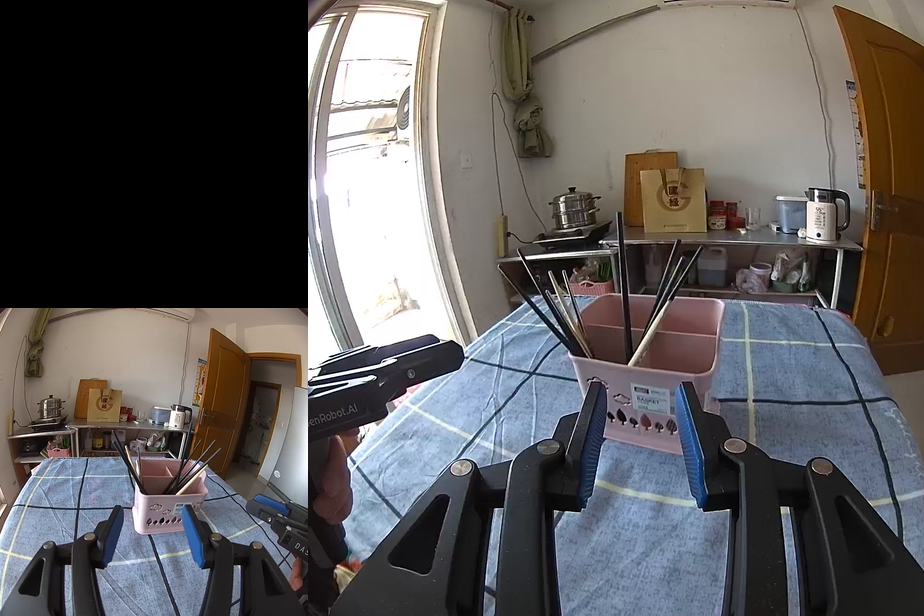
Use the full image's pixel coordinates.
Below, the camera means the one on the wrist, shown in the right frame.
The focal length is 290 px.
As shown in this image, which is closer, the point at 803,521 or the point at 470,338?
the point at 803,521

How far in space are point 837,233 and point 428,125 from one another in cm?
200.0

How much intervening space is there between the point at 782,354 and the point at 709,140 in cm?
141.2

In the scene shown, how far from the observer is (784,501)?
2.23 inches

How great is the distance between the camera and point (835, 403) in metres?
0.283

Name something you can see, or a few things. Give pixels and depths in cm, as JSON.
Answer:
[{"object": "steel shelf", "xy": [730, 239], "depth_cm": 117.0}]

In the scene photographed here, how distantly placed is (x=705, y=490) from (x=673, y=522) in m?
0.202

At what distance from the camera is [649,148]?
1504 mm

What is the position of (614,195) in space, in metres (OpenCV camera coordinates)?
(-0.015, -0.678, 1.687)

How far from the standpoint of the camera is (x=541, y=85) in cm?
149.8

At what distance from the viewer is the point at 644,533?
0.198 m

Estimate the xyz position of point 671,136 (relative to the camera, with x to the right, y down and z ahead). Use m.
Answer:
(0.299, -0.978, 1.429)

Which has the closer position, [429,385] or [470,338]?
[429,385]

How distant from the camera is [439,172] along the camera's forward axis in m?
1.128

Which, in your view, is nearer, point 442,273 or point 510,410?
point 510,410

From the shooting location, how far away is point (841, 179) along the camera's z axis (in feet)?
3.776

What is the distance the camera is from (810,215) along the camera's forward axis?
0.988 metres

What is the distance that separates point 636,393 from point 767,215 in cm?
151.6
